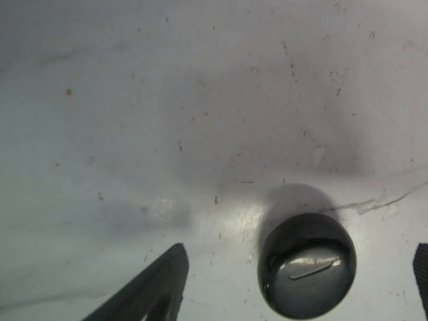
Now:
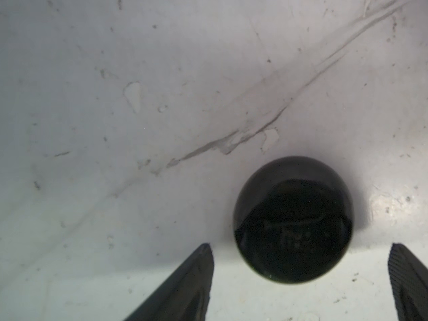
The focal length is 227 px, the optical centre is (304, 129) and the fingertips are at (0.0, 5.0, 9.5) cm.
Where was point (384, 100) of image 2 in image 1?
out of view
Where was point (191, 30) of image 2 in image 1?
[375, 124]
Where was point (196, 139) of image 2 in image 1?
[345, 198]
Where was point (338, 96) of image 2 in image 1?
out of view
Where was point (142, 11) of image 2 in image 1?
[350, 102]
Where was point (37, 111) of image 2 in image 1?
[245, 145]
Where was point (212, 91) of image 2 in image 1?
[370, 169]
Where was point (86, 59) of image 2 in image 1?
[298, 120]
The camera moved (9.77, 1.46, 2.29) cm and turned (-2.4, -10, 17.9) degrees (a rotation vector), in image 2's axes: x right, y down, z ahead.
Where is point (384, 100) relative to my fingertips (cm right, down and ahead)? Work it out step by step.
Same point in image 1: out of view, so can't triangulate
Estimated depth: about 10.0 cm
Right of the camera = (x - centre x) * depth / focal length = (384 - 304) * 10.0 / 227 = 3.5 cm
Down from the camera = (y - centre y) * depth / focal length = (100 - 129) * 10.0 / 227 = -1.3 cm
From the fingertips = (right, down, depth) - fingertips = (3.5, -1.3, 10.0) - (0.0, 5.0, 9.5) = (3.5, -6.3, 0.5) cm
Would the fingertips close on that exact spot? no
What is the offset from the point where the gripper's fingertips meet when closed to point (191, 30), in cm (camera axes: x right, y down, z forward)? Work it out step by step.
Same point in image 1: (375, 124)
Lens distortion: small
With the camera's turn undone = (375, 124) rotated by (2.4, 10, -17.9) degrees = (414, 84)
Disparity in x = 414 - 191 = 223 px
Pixels from centre = 414 - 304 = 110 px
Depth = (focal length * move right - pixels from centre * move ahead) / disparity = (227 * 9.77 - 110 * 2.29) / 223 = (2217.79 - 251.9) / 223 = 1965.89 / 223 = 8.8 cm
Right of the camera: about -4.4 cm
Down from the camera: about -3.6 cm
From the fingertips = (right, down, depth) - fingertips = (-4.4, -3.6, 8.8) - (0.0, 5.0, 9.5) = (-4.4, -8.6, -0.7) cm
Would the fingertips close on that exact spot? no
